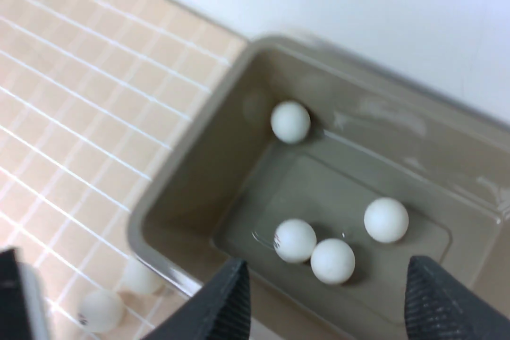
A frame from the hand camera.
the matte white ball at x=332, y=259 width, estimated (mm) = 40
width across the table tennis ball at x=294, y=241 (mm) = 39
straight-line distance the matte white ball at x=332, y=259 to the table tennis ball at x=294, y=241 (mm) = 38
